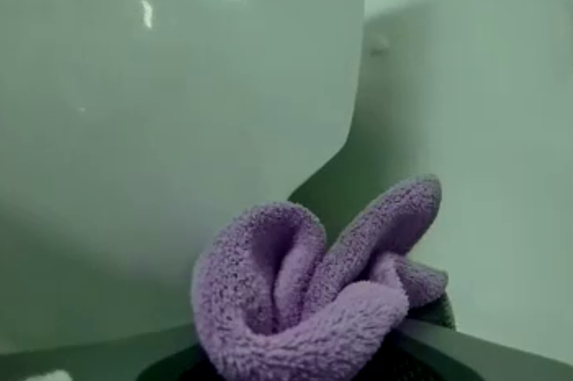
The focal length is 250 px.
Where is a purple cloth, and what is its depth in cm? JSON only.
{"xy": [290, 319], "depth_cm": 7.2}
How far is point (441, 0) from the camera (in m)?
0.249
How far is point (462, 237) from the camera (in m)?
0.260
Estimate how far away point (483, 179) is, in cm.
24.0
